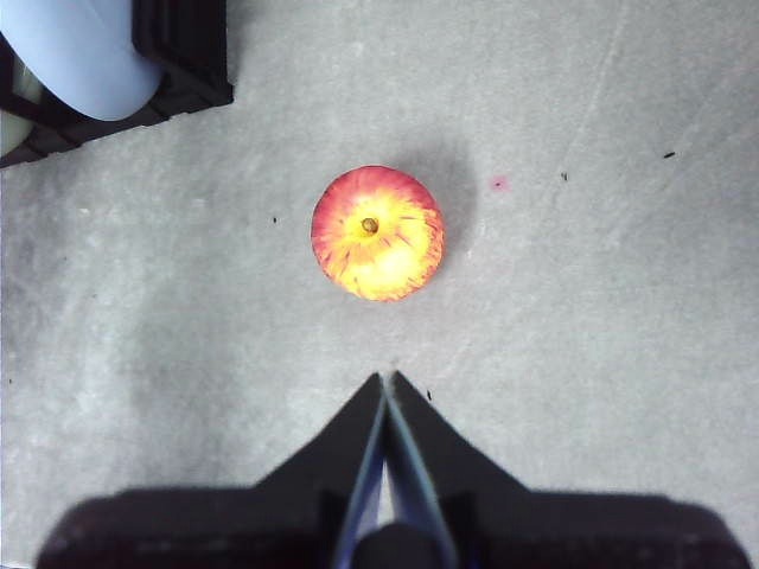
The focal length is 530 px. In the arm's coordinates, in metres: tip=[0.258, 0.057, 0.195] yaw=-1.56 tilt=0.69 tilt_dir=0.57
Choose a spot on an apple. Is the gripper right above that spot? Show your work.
Apple: pixel (377, 231)
Spot straight below the gripper: (517, 390)
Offset right in the picture ≈ -0.058 m
Offset up in the picture ≈ 0.081 m
Picture right, in the arm's axes = (cos(yaw), sin(yaw)) = (cos(-1.56), sin(-1.56)) = (0.011, -1.000)
Picture up, in the arm's axes = (-sin(yaw), cos(yaw)) = (1.000, 0.011)
Move = offset right * picture right + offset up * picture up = -0.058 * (0.011, -1.000) + 0.081 * (1.000, 0.011) = (0.080, 0.059) m
Target = tip + move = (0.258, 0.057) + (0.080, 0.059) = (0.338, 0.116) m
Length of the move = sqrt(0.080^2 + 0.059^2) = 0.099 m
Lined up (within 0.02 m)? 0.099 >= 0.02, so no
